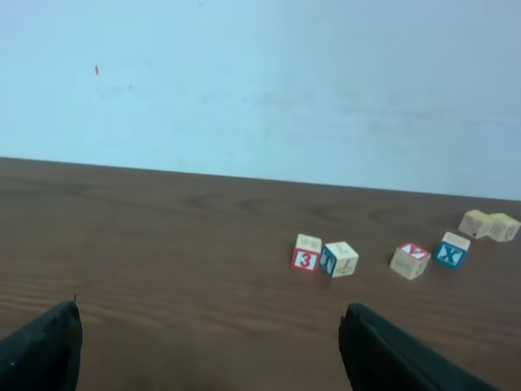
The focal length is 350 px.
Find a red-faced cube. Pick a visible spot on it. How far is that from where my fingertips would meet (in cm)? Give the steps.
Where the fingertips would meet: pixel (208, 321), depth ~ 9.5 cm
Red-faced cube: pixel (307, 250), depth ~ 41.6 cm
Forward = object depth - fingertip depth = 41.6 - 9.5 = 32.1 cm
Right of the fingertips ~ 11.4 cm
Down from the fingertips ~ 3.0 cm
Straight-line distance = sqrt(forward**2 + right**2 + down**2) = sqrt(32.1**2 + 11.4**2 + 3.0**2) = 34.2 cm
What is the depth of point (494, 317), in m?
0.380
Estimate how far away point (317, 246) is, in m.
0.423
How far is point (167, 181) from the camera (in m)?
0.606
